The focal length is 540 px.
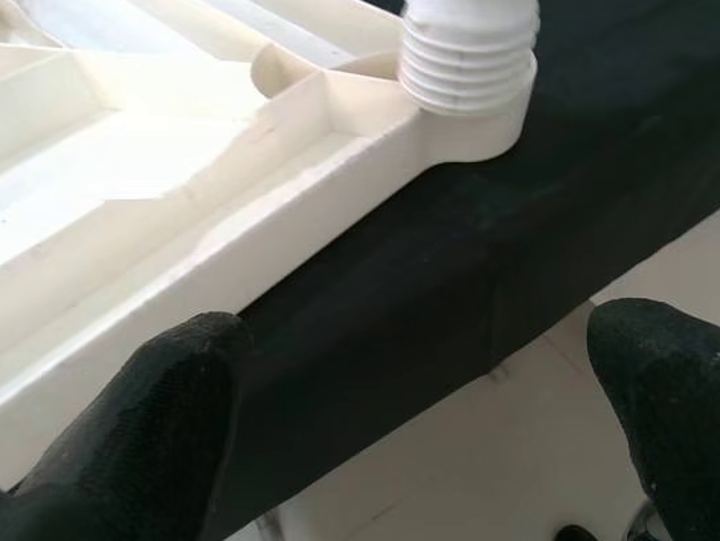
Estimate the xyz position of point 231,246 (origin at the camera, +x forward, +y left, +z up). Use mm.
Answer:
(203, 48, 9)

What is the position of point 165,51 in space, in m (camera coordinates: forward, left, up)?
(0.292, 0.105, 0.119)

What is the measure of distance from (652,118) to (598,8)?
9.2 cm

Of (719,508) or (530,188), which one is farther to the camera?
(530,188)

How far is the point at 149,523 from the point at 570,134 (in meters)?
0.24

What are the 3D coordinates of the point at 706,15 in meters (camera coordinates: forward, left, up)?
(0.290, -0.197, 0.145)

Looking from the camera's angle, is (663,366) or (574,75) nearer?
(663,366)

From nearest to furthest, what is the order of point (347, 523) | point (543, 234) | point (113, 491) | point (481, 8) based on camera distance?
point (113, 491) → point (481, 8) → point (543, 234) → point (347, 523)

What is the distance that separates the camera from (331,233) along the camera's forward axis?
0.755ft

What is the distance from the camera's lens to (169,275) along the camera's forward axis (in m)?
0.20

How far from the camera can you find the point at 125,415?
0.223 ft

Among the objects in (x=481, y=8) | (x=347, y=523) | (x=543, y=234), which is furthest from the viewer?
(x=347, y=523)

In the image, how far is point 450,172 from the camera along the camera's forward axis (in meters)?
0.25

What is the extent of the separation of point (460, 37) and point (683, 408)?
0.16 metres

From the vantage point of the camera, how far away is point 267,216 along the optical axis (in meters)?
0.21

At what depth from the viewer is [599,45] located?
0.28 meters

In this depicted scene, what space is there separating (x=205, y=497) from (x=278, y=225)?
146 millimetres

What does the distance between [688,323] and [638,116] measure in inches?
8.37

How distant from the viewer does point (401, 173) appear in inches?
9.44

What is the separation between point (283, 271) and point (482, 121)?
0.11 m

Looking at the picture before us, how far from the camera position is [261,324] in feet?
0.70

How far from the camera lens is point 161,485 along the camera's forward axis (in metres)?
0.07

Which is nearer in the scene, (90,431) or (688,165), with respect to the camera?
(90,431)
